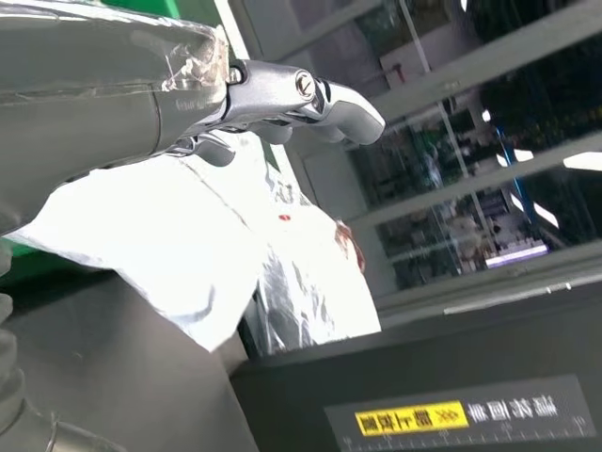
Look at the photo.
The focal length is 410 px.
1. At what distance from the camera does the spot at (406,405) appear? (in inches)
It's roughly 14.1 in from the lens.
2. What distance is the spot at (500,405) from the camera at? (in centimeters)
Looks like 33.0 cm.
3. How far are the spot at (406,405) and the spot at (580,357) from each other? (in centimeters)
Around 13.8 cm, point to point.
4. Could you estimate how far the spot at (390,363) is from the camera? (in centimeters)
The camera is 35.7 cm from the spot at (390,363).
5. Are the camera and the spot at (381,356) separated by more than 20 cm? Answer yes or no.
yes
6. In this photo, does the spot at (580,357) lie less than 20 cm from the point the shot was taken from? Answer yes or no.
no
